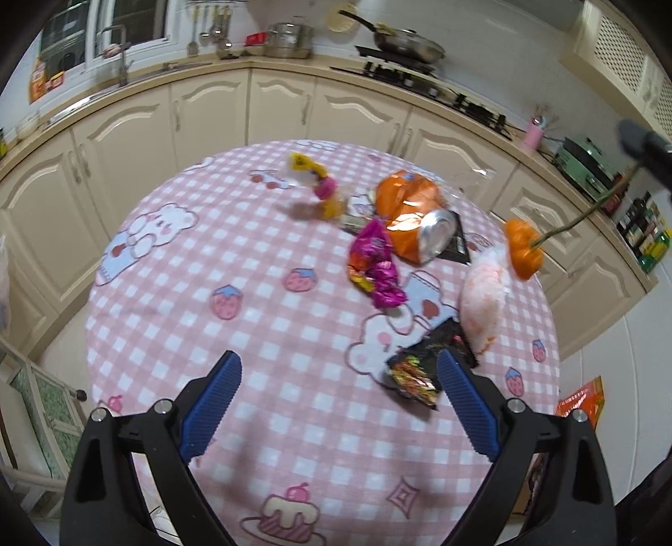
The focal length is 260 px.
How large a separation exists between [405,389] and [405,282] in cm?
11.1

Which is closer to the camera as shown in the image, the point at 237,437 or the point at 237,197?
the point at 237,437

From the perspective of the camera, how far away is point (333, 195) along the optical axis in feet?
0.862

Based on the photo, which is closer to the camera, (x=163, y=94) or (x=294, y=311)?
(x=294, y=311)

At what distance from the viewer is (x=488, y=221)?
0.366m

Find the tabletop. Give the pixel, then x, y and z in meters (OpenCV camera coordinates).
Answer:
(252, 261), at (-0.079, -0.019, 0.227)

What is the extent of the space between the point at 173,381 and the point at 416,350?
0.180 meters

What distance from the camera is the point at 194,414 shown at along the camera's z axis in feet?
0.216

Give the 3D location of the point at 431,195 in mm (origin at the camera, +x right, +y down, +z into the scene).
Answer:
(107, -98, 272)

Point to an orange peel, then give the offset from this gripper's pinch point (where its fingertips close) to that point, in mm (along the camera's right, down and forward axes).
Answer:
[522,250], offset (105, -53, -11)

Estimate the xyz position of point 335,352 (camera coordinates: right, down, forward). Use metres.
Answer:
(-0.002, 0.053, 0.189)

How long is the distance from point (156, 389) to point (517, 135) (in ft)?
4.672

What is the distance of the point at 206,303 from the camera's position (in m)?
0.190

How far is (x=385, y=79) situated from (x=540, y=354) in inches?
40.66

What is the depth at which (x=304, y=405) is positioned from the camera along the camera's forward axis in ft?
0.525

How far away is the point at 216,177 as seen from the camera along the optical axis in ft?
0.979

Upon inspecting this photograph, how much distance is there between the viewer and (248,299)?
201mm

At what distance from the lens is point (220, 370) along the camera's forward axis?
0.091 meters

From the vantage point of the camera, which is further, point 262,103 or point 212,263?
point 262,103
